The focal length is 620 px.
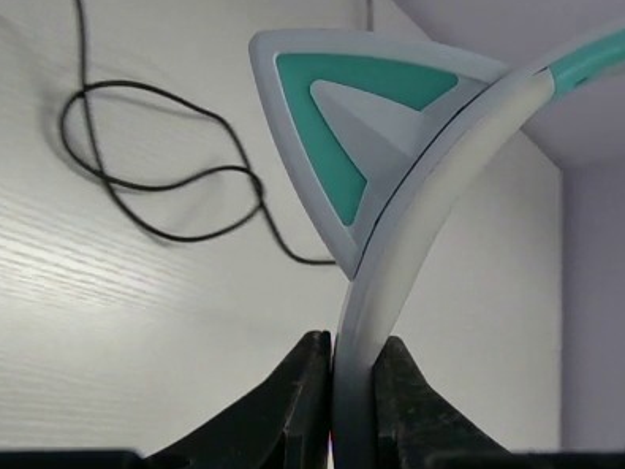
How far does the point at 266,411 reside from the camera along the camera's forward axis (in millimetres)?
95

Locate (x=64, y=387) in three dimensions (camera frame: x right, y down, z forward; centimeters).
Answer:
(-13.0, 8.1, 33.4)

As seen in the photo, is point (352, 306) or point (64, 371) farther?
point (64, 371)

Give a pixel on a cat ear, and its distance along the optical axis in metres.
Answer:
(348,102), 0.125 metres

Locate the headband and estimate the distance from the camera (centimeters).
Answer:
(412, 205), 11.9 centimeters

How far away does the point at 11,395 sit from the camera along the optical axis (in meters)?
0.315

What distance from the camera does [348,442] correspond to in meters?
0.119

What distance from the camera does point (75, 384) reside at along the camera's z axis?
1.110ft

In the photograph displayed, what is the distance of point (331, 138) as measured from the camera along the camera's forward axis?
0.410ft

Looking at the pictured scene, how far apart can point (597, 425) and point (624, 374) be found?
0.078m

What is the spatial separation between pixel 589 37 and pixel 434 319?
1.654ft

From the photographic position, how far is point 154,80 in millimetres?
403

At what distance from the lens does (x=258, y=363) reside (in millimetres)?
433

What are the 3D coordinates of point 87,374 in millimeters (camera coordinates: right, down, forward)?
(-121, 76, 344)

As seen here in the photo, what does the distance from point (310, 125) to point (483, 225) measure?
0.619 metres

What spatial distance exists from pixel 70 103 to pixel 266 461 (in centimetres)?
32.5

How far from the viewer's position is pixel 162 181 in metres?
0.397

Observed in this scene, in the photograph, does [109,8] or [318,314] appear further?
[318,314]

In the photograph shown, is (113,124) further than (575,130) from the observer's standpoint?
No
